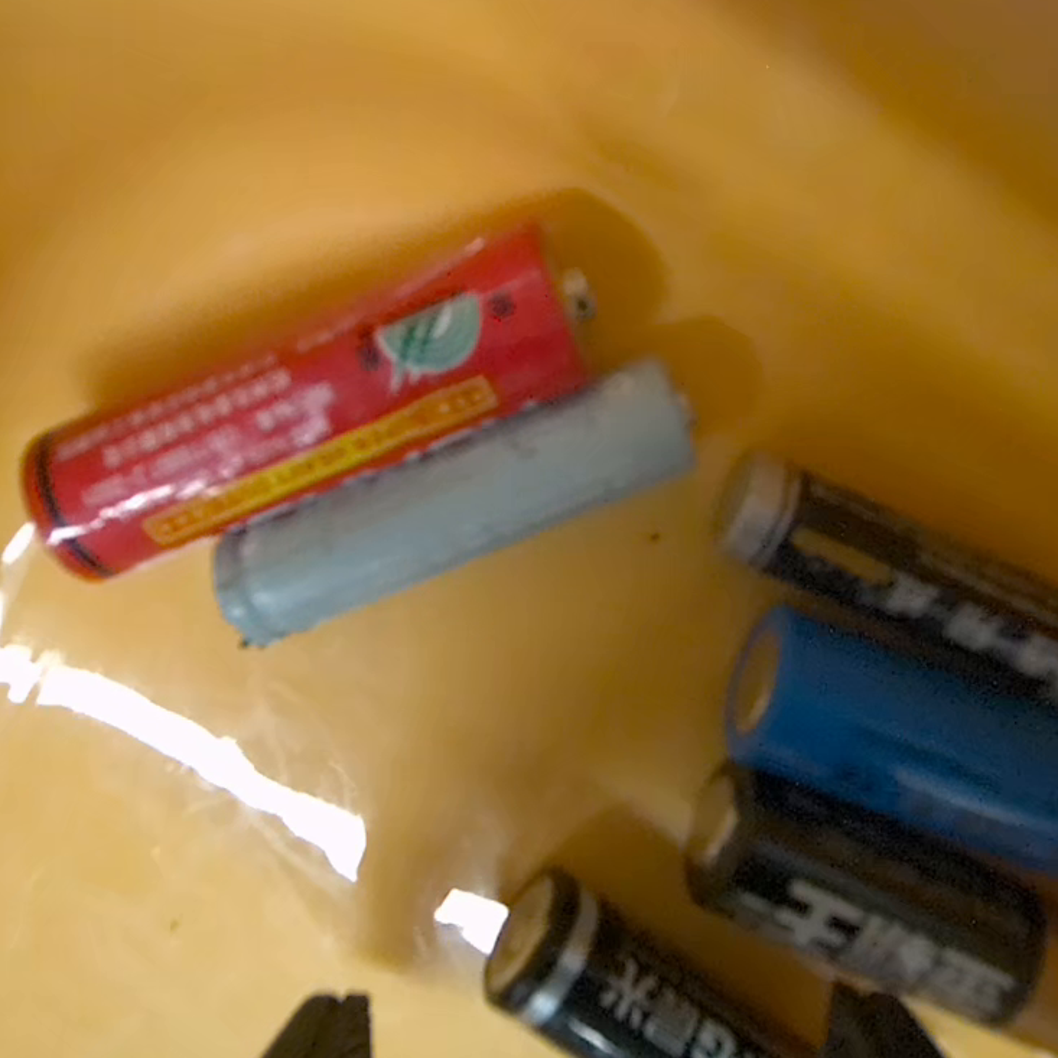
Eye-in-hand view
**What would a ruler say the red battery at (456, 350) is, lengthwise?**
4.8 cm.

